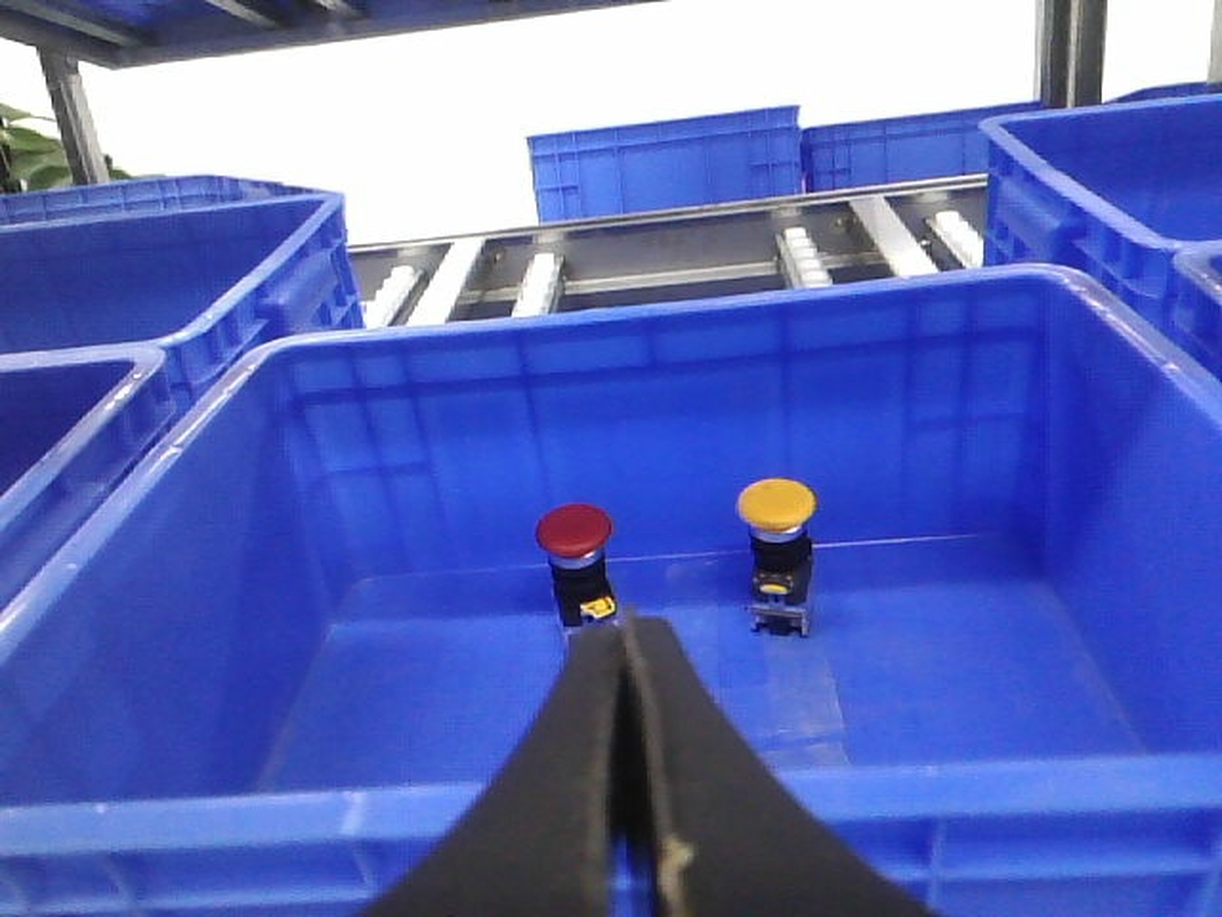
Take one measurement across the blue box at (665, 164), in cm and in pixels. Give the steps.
Physical size ≈ 41.4 cm
Edge pixels: (535, 179), (799, 149)
Size in pixels = sqrt((799 - 535)^2 + (179 - 149)^2) = 266 px
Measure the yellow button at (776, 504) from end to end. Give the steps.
Physical size ≈ 3.8 cm
Edge pixels: (737, 504), (816, 504)
Size in pixels = 816 - 737 = 79 px
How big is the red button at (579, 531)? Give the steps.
Physical size ≈ 3.8 cm
Edge pixels: (537, 531), (611, 531)
Size in pixels = 611 - 537 = 74 px
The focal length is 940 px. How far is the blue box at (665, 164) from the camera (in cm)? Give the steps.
Depth = focal length * physical size / size in pixels = 940 * 41.4 / 266 = 146.3 cm
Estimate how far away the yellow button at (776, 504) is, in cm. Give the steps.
Depth = focal length * physical size / size in pixels = 940 * 3.8 / 79 = 45.2 cm
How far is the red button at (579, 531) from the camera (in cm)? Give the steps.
Depth = focal length * physical size / size in pixels = 940 * 3.8 / 74 = 48.3 cm
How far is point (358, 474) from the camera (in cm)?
54.1
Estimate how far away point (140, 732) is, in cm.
36.2
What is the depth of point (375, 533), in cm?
56.0
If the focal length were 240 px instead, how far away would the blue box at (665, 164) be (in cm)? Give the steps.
Depth = focal length * physical size / size in pixels = 240 * 41.4 / 266 = 37.4 cm
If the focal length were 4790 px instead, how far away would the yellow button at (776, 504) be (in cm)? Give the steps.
Depth = focal length * physical size / size in pixels = 4790 * 3.8 / 79 = 230.4 cm
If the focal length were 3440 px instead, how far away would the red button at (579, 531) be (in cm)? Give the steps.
Depth = focal length * physical size / size in pixels = 3440 * 3.8 / 74 = 176.6 cm
